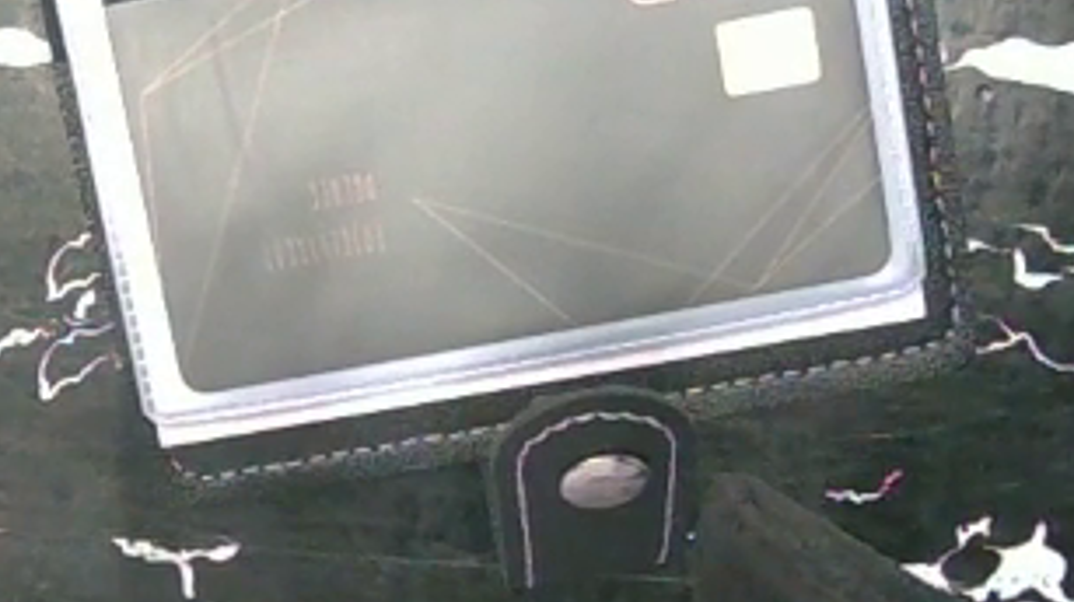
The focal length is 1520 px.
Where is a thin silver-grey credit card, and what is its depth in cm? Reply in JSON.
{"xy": [509, 127], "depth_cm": 17.7}
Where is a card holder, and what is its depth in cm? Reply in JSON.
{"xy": [498, 33], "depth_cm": 17.5}
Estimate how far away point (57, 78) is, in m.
0.190
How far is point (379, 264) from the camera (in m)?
0.181
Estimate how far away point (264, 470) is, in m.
0.196
